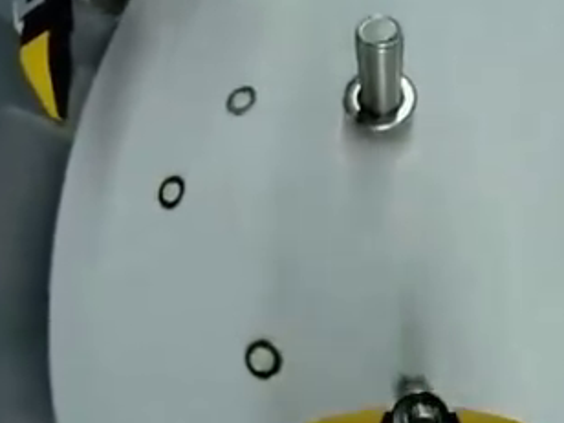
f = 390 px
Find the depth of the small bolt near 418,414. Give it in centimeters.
11.3 cm
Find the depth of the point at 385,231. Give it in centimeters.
18.2 cm
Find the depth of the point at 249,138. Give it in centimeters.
21.6 cm
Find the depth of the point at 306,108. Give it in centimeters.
21.2 cm
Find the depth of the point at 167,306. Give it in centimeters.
20.3 cm
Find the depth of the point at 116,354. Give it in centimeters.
20.7 cm
